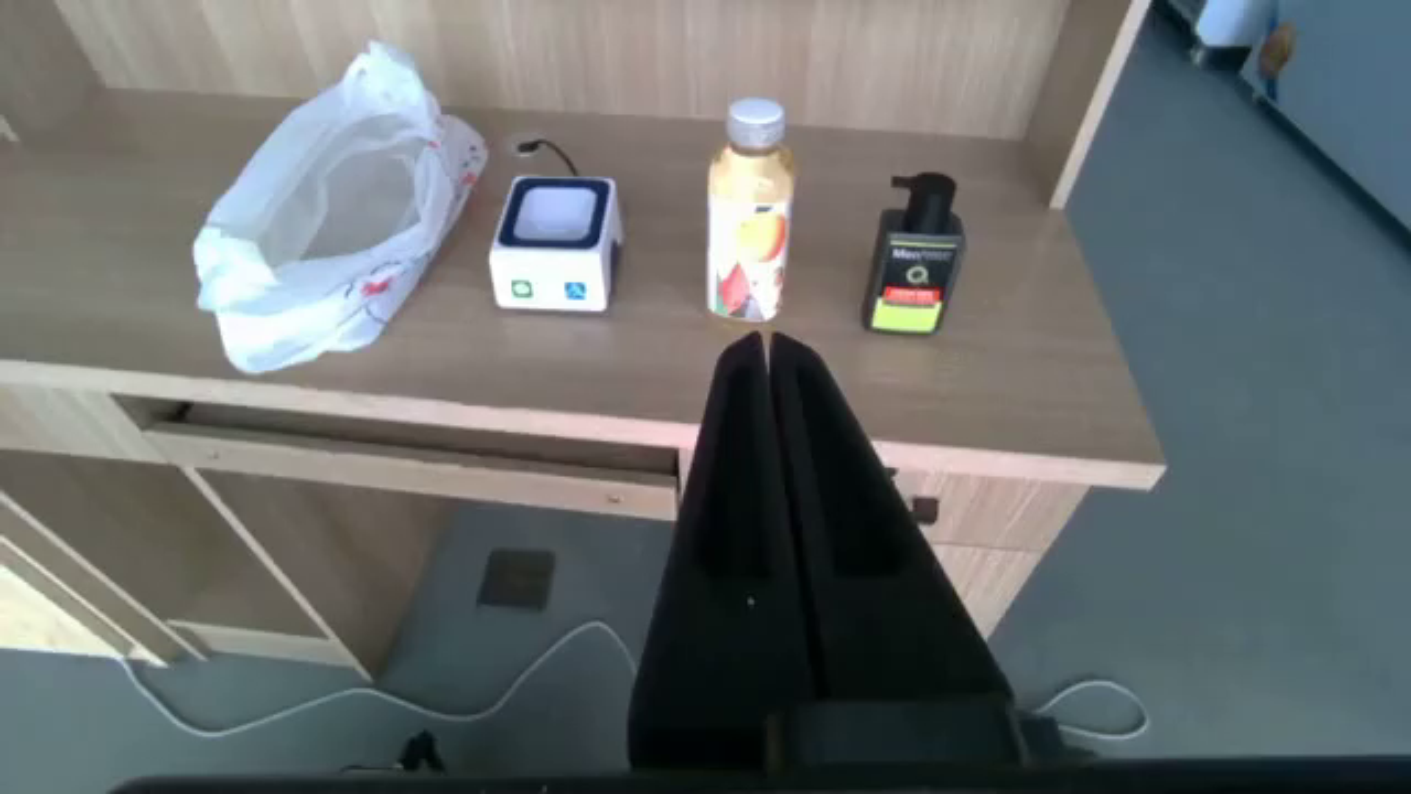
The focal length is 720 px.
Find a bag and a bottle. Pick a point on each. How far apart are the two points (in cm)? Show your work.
Bag: pixel (336, 212), depth ≈ 65.1 cm
Bottle: pixel (752, 166), depth ≈ 50.4 cm
Difference in the image plane ≈ 37.1 cm
Depth difference = 65.1 − 50.4 = 14.7 cm
Straight-line distance = √(difference in the image plane² + depth difference²) = √(37.1² + 14.7²) = 39.9 cm
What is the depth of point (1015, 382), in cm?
58.5
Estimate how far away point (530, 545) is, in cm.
122.9
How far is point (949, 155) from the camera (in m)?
0.807
